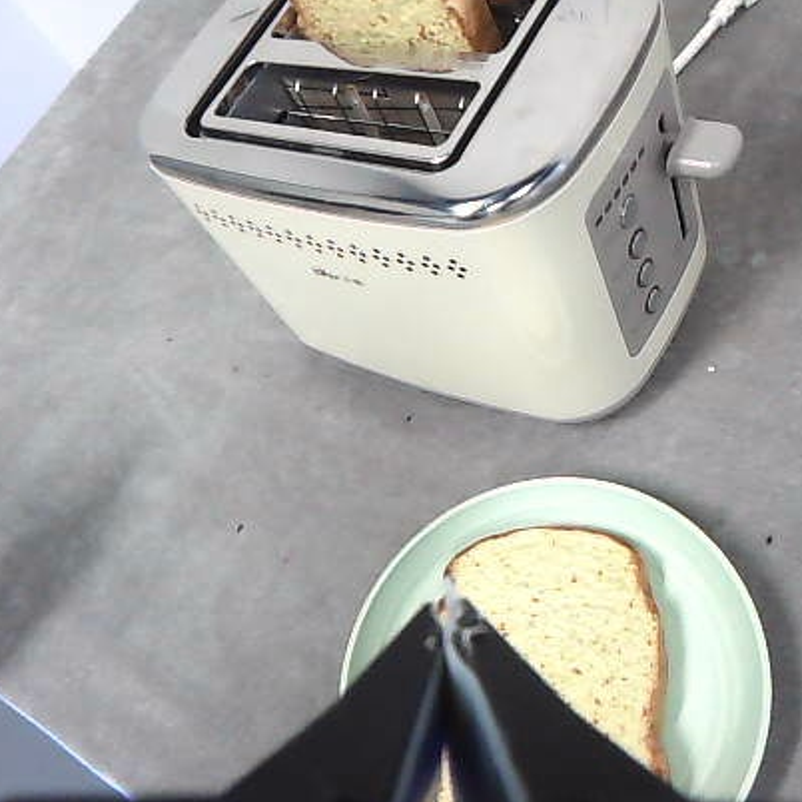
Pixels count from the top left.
Q1. If the wrist camera were rolled a full turn about its viewing axis before the shot, which side of the toaster would the grey lever appear on, right or left?
1) right
2) left
A1. 1) right

Q2. In a mirrored, selfie-style preview of this shot, which way from the toaster is the grey lever: right or left?
1) left
2) right
A2. 1) left

Q3. Moving the plate at (719,659) which way, left or right, would make it less off-centre in the picture?
1) right
2) left
A3. 2) left

